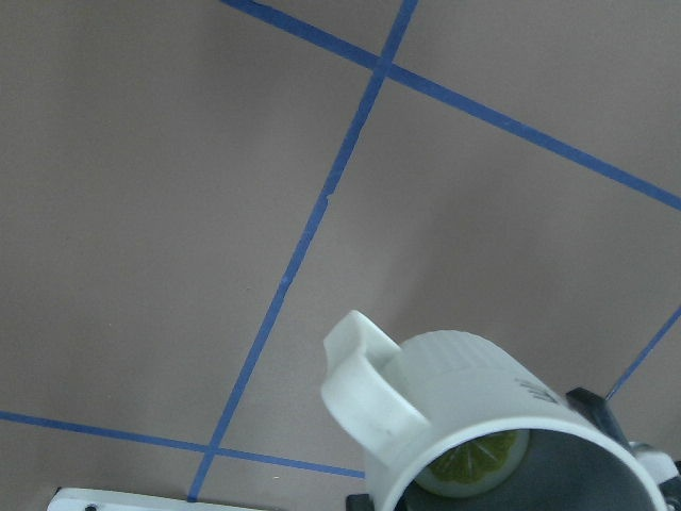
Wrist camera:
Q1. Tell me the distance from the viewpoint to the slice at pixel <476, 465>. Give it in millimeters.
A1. The camera is 222 millimeters from the slice at pixel <476, 465>.

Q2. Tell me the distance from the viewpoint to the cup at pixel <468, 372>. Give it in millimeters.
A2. The camera is 184 millimeters from the cup at pixel <468, 372>.

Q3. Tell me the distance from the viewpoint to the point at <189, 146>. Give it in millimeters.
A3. The camera is 352 millimeters from the point at <189, 146>.

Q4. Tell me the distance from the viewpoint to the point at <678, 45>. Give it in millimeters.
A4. The camera is 371 millimeters from the point at <678, 45>.

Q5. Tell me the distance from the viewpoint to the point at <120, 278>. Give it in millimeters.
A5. The camera is 392 millimeters from the point at <120, 278>.

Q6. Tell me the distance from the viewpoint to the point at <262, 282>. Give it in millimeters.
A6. The camera is 413 millimeters from the point at <262, 282>.

